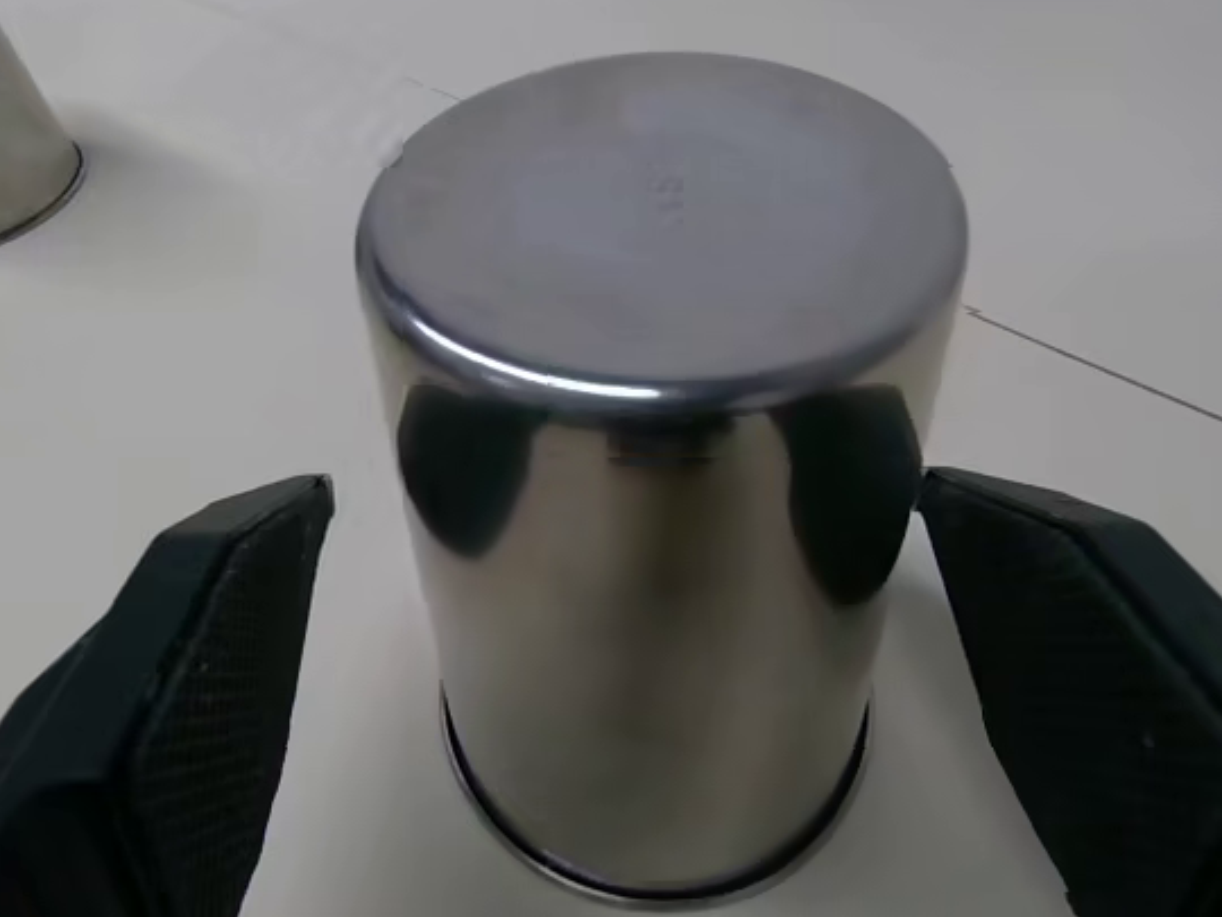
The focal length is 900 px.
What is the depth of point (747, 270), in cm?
7.4
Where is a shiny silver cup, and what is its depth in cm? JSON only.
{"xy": [661, 279], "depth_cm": 7.4}
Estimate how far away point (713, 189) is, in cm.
8.2
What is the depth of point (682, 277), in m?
0.074
